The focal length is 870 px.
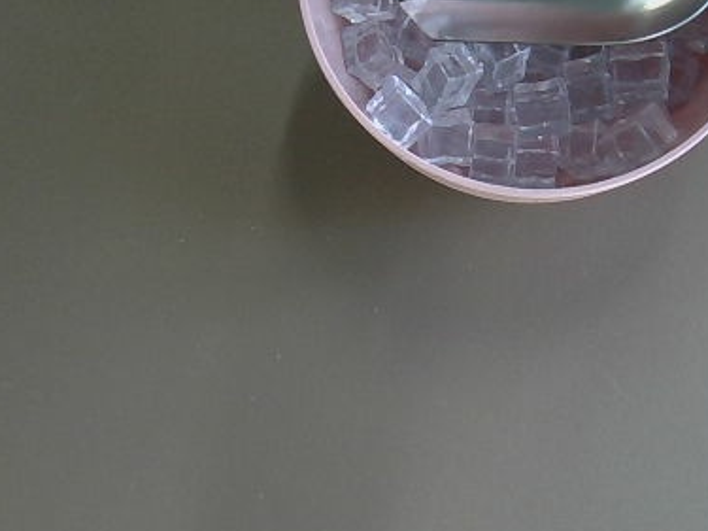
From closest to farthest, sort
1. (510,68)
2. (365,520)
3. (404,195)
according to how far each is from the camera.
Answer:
1. (510,68)
2. (365,520)
3. (404,195)

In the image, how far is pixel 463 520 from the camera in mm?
416

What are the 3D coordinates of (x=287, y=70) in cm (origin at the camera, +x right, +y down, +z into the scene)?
(-3.4, -10.1, 46.8)

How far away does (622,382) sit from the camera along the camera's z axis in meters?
0.420

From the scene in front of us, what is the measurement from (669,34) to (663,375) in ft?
0.527

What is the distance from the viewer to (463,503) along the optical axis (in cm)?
41.7

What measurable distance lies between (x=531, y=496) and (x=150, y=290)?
217 mm

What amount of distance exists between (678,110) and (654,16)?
41mm

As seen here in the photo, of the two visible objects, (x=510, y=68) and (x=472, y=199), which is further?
(x=472, y=199)

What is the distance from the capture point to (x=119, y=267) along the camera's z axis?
457mm

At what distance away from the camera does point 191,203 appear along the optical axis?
45.9 centimetres

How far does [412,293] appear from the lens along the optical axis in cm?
44.0

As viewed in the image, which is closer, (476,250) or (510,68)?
(510,68)

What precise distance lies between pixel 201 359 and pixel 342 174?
118 millimetres

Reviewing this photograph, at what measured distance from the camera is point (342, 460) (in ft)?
1.402

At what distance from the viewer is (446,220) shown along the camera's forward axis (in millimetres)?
445

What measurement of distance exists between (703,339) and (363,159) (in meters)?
0.195

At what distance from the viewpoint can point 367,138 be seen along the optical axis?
0.458 meters

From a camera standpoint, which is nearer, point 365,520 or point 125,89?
point 365,520

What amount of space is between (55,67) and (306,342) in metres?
0.197

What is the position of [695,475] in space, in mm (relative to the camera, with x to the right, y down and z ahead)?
(167, 102, 408)

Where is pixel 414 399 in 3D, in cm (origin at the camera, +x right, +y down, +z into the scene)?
(3.0, 6.7, 42.9)

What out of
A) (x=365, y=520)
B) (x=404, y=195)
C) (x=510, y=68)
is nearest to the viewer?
(x=510, y=68)
